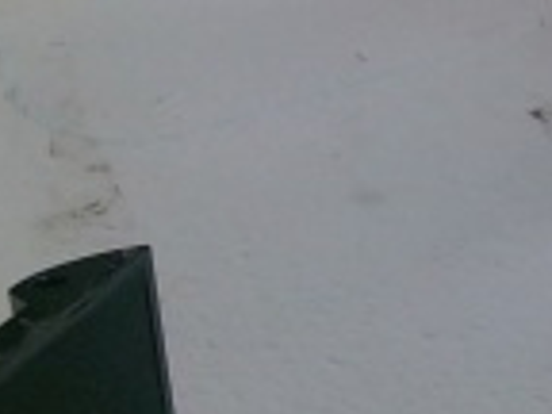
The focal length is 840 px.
(1) Judge whether the spot at pixel (5,147) lies more than 0.3 meters away from the camera.
A. No B. Yes
Solution: A. No
(2) Judge whether the spot at pixel (358,300) lies more than 0.1 meters away from the camera.
A. No B. Yes
Solution: B. Yes
(3) Judge whether the spot at pixel (67,90) lies more than 0.13 meters away from the camera.
A. No B. Yes
Solution: B. Yes
(4) Judge whether the spot at pixel (90,189) lies more than 0.09 meters away from the camera.
A. Yes B. No
Solution: A. Yes
(5) Judge whether the spot at pixel (120,289) lies more than 0.2 meters away from the camera.
A. Yes B. No
Solution: B. No
